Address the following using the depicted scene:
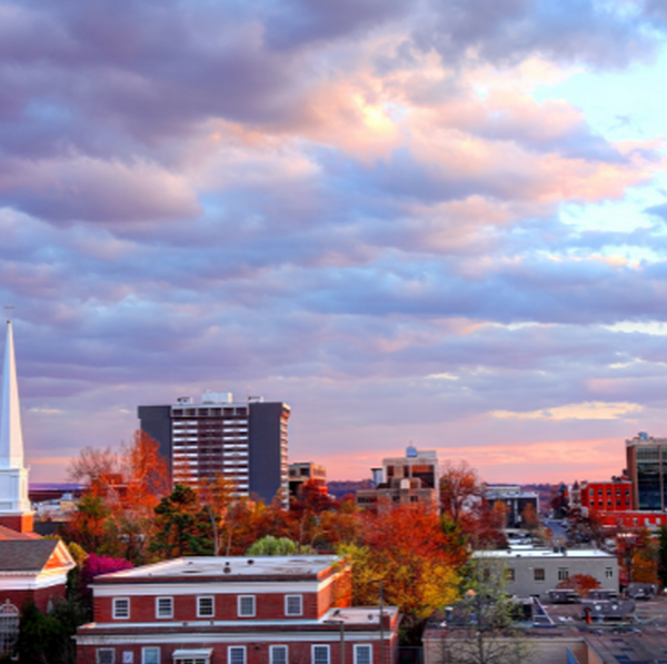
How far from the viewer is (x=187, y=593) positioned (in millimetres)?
55948

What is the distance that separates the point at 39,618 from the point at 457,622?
28.2 metres

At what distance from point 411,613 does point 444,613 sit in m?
3.95

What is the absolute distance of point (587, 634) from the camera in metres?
60.5

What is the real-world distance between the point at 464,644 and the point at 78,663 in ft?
72.0

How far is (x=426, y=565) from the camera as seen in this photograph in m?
73.1

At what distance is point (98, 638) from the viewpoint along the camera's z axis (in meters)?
54.5

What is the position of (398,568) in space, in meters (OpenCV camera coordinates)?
(4.92, 17.93, 72.88)

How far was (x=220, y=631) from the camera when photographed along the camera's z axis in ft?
178

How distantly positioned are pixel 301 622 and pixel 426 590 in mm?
17464

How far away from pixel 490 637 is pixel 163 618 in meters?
18.7

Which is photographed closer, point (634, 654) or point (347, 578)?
point (634, 654)

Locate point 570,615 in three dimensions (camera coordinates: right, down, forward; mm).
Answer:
(17507, 20932, 71042)

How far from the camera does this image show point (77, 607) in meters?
65.1

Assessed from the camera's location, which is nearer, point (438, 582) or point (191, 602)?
point (191, 602)

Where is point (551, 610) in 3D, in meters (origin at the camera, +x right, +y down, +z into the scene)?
(16.96, 21.61, 74.80)

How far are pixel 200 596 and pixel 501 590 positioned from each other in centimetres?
2116

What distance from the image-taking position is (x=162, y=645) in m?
54.6

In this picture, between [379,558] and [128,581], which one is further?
[379,558]

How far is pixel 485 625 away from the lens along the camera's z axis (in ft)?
169

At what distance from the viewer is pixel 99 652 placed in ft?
178
